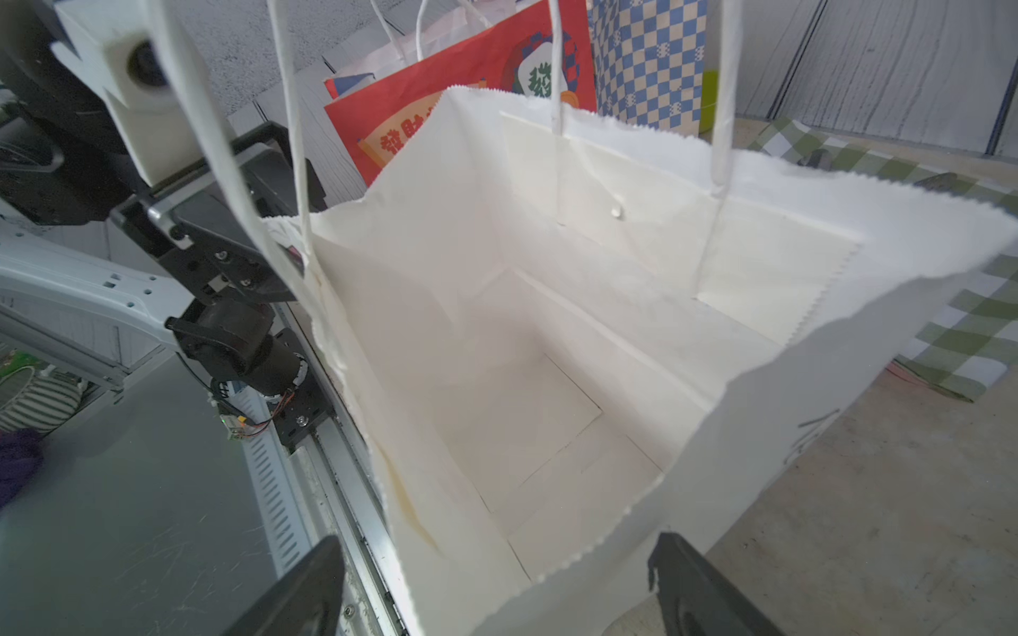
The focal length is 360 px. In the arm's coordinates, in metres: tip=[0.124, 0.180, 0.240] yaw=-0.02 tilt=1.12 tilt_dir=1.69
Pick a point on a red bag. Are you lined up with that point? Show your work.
Red bag: at (503, 58)
Going straight down, the gripper lands at: (588, 593)
Gap right in the image: about 0.000 m
Gap up in the image: about 0.295 m
Image right, in the arm's axes = (cos(yaw), sin(yaw)) = (cos(-0.02), sin(-0.02)) = (1.000, -0.020)
Image up, in the arm's axes = (-sin(yaw), cos(yaw)) = (0.020, 1.000)
Move = gap right * image right + gap up * image up = 0.000 * (1.000, -0.020) + 0.295 * (0.020, 1.000) = (0.006, 0.295) m
New position = tip + move = (0.124, 0.180) + (0.006, 0.295) = (0.130, 0.475) m
Distance to move = sqrt(0.006^2 + 0.295^2) = 0.295 m
Lined up (within 0.02 m)? 0.295 >= 0.02, so no
